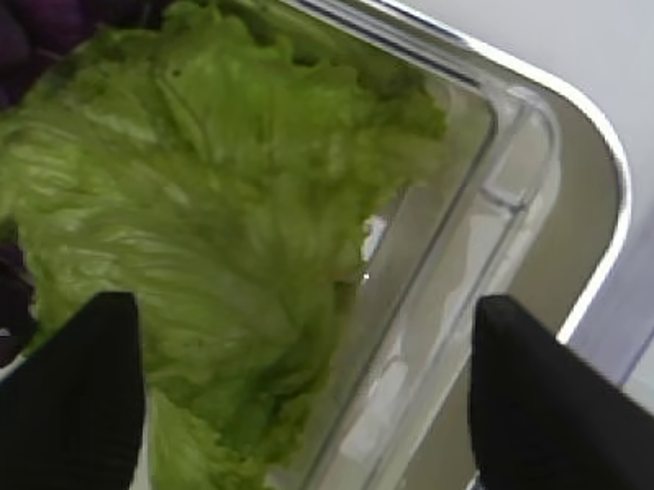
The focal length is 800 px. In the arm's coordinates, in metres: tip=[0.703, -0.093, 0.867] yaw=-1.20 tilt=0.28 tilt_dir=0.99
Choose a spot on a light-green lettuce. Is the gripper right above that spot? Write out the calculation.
Light-green lettuce: at (207, 212)
Going straight down, the gripper lands at: (343, 215)
Error right in the picture ~ -0.029 m
Error up in the picture ~ 0.000 m
Picture right, in the arm's axes = (cos(yaw), sin(yaw)) = (cos(-1.20), sin(-1.20)) = (0.362, -0.932)
Picture up, in the arm's axes = (-sin(yaw), cos(yaw)) = (0.932, 0.362)
Move = error right * picture right + error up * picture up = -0.029 * (0.362, -0.932) + 0.000 * (0.932, 0.362) = (-0.010, 0.027) m
Goal = tip + move = (0.703, -0.093) + (-0.010, 0.027) = (0.693, -0.066) m
Length of the move = sqrt((-0.010)**2 + 0.027**2) = 0.029 m
Lined up (within 0.02 m)? 0.029 >= 0.02, so no
